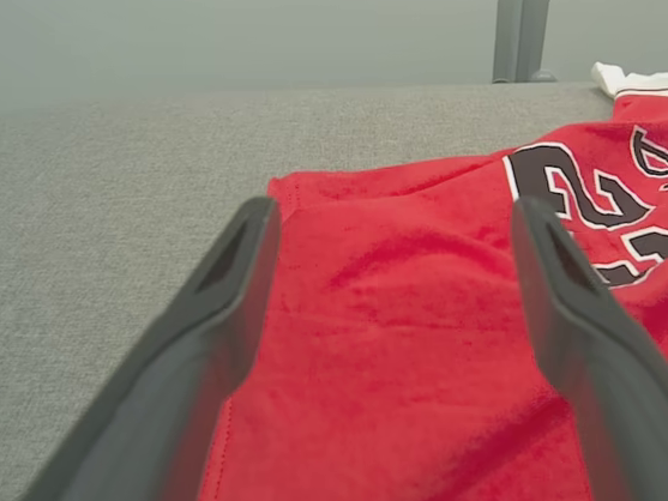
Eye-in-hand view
- Say whether the point at column 65, row 94 is located less than 40 cm from the camera that shot this. Return a boolean.
= False
- Tell me how far into the scene the point at column 643, row 375 sits, measured from the camera. In centimeters, please.
= 6.9
- Report the point-to-point distance between the point at column 643, row 375 and the point at column 432, row 324. In centimeters, please.
= 14.6
